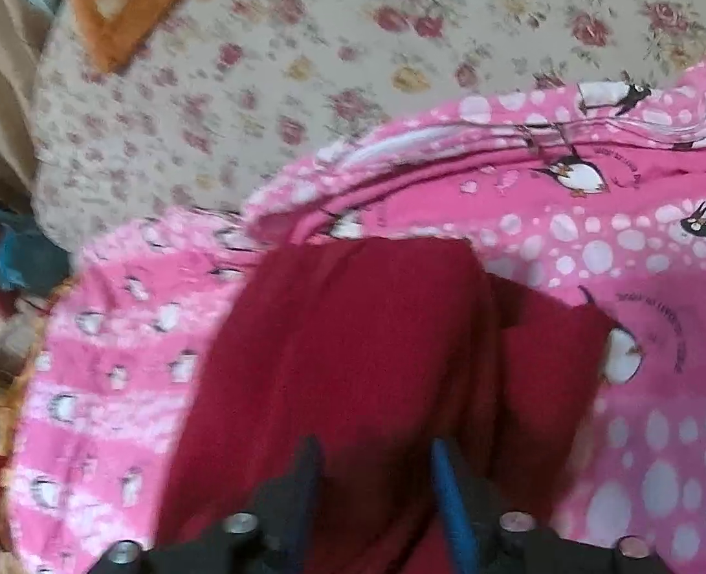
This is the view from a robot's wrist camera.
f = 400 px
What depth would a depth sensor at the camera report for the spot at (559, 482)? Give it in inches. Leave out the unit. 5.1
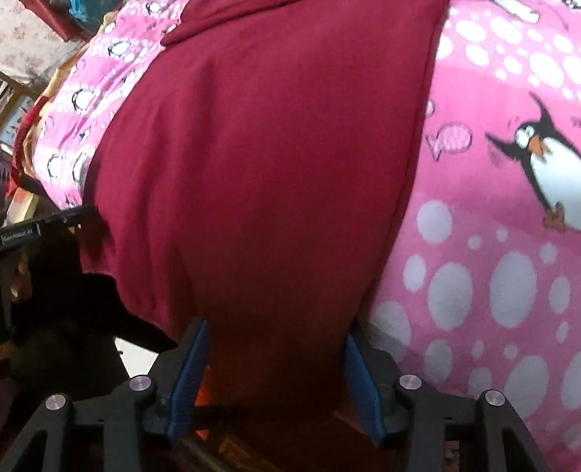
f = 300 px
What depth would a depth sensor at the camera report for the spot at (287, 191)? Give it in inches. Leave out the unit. 5.3
